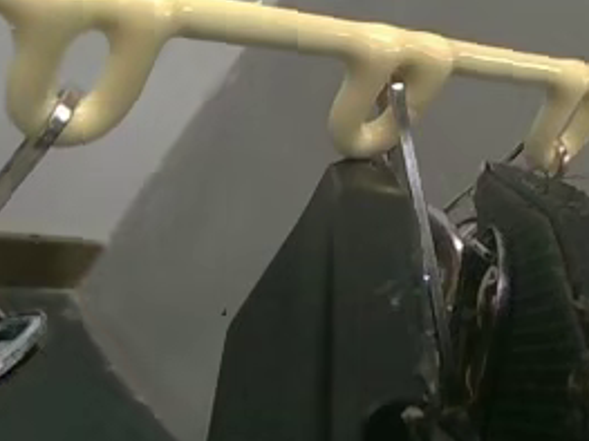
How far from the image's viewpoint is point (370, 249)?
75 mm

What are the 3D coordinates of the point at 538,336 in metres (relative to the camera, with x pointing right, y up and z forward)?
(0.020, -0.010, 0.074)

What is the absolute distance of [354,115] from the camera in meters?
0.098

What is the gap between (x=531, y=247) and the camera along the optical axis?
8.0cm

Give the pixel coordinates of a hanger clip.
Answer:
[442, 269]

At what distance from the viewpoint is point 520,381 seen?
0.076 meters

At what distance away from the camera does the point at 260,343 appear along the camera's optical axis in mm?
71

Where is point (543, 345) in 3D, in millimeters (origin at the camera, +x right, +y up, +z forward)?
(20, -10, 72)

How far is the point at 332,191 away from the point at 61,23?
0.099ft

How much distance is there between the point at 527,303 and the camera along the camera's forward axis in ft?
0.254

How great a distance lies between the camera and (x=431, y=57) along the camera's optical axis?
0.322ft

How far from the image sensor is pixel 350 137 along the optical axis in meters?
0.100
